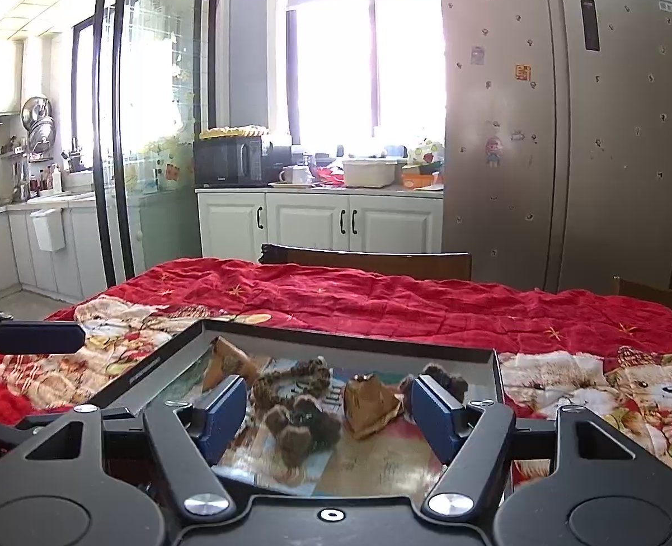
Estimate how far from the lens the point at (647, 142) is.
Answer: roughly 1.10 metres
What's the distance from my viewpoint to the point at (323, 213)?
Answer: roughly 2.01 metres
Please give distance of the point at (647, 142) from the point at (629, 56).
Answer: roughly 0.31 metres
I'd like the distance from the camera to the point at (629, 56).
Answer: roughly 1.04 metres
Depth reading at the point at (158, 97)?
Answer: roughly 2.06 metres
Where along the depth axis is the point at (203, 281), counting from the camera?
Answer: roughly 0.68 metres
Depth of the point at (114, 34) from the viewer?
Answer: roughly 1.58 metres
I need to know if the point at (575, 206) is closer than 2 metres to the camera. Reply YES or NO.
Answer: YES
